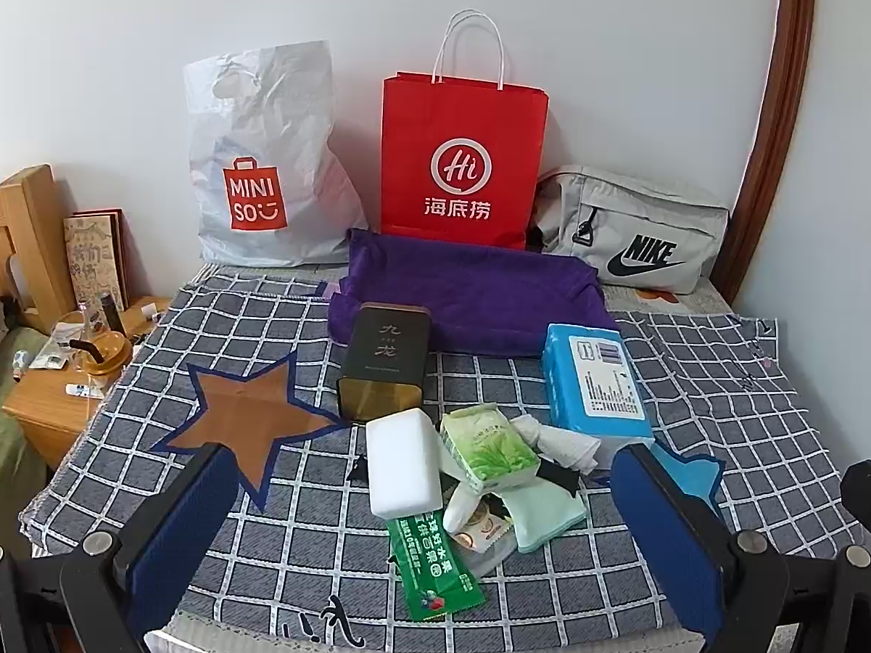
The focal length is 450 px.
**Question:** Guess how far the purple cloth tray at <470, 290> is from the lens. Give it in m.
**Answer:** About 0.623 m

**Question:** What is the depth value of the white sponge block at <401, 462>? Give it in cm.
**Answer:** About 32.8 cm

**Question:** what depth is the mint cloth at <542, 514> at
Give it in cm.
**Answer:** About 32.8 cm

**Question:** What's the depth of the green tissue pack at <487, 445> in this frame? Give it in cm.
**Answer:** About 32.1 cm

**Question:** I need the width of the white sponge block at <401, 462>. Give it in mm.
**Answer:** About 56 mm

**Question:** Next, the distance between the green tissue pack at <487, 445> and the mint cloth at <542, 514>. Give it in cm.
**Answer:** About 8.0 cm

